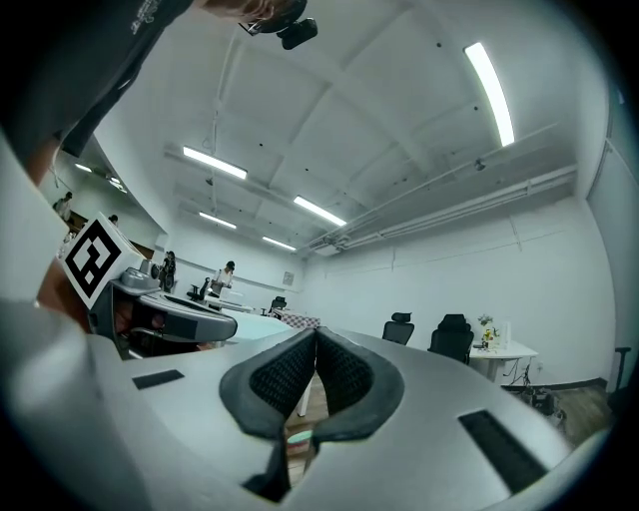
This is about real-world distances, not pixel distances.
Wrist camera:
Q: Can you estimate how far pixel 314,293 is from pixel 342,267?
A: 5.2 feet
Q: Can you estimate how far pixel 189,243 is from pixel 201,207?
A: 4.4 feet
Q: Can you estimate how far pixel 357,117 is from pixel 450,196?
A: 7.6 feet
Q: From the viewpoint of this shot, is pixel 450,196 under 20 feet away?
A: yes
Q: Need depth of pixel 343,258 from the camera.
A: 15.4 feet
